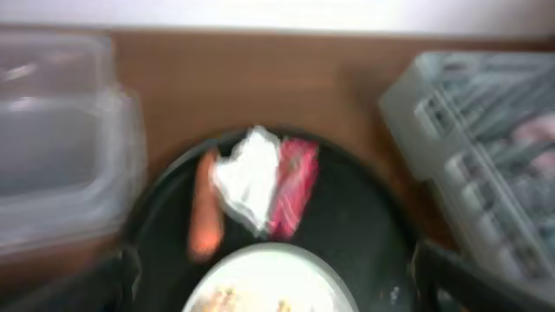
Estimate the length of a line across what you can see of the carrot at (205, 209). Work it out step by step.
True span ≈ 12.9 cm
Edge pixels: (205, 153), (205, 261)
Apparent span = 261 - 153 = 108 px
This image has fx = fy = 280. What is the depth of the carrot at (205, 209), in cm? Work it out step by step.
Depth = focal length · true span / apparent span = 280 · 12.9 / 108 = 33.4 cm
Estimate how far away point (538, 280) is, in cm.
29.9
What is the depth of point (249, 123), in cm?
42.9
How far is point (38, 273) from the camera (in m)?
0.279
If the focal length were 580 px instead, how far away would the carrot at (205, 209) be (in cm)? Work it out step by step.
Depth = focal length · true span / apparent span = 580 · 12.9 / 108 = 69.3 cm
